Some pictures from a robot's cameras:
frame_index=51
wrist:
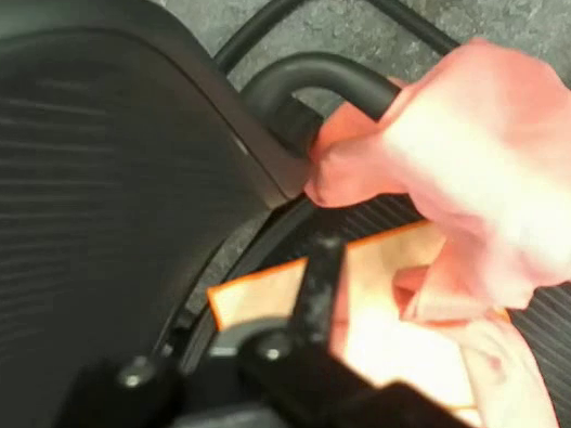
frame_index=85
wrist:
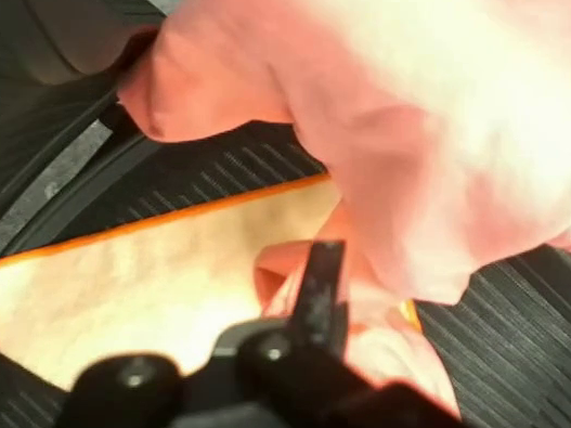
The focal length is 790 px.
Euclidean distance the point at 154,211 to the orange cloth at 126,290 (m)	0.055
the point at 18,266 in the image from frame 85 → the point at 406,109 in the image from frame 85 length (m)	0.367
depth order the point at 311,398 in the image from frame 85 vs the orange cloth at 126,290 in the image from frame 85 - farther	orange cloth at 126,290 in the image from frame 85
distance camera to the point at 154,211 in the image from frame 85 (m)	0.554
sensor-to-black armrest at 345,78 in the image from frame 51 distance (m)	0.489
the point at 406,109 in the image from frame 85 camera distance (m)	0.273
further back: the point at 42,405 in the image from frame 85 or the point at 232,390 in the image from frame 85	point at 42,405 in the image from frame 85
